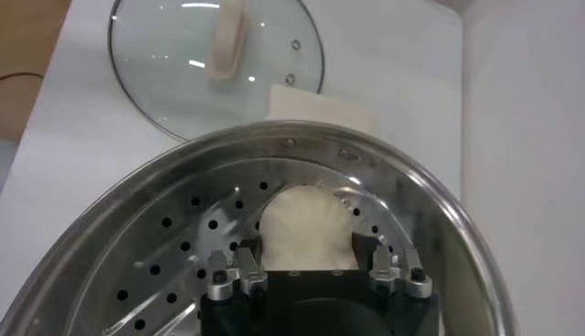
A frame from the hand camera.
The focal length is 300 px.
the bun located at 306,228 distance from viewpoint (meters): 0.23
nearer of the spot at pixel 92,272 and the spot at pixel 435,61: spot at pixel 92,272
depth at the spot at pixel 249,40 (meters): 0.43
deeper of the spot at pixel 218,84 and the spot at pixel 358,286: spot at pixel 218,84
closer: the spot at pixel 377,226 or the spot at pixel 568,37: spot at pixel 377,226
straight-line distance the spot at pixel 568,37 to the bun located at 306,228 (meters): 0.44
